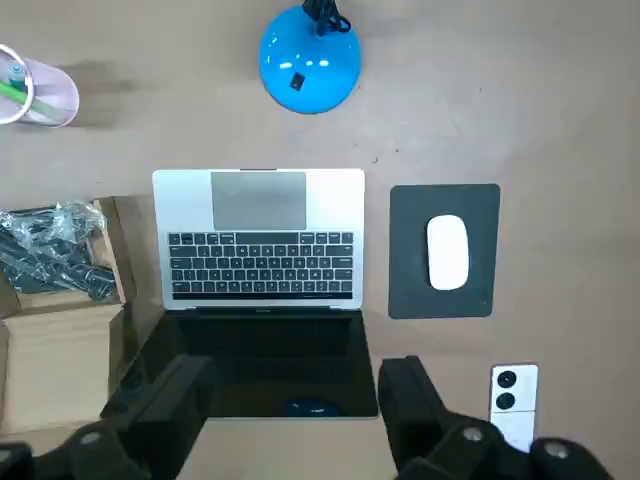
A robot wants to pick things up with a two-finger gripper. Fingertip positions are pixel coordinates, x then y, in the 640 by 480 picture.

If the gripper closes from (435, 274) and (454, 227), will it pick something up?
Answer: No

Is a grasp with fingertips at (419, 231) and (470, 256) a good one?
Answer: Yes

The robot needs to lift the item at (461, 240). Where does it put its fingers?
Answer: [[420, 253], [470, 248]]

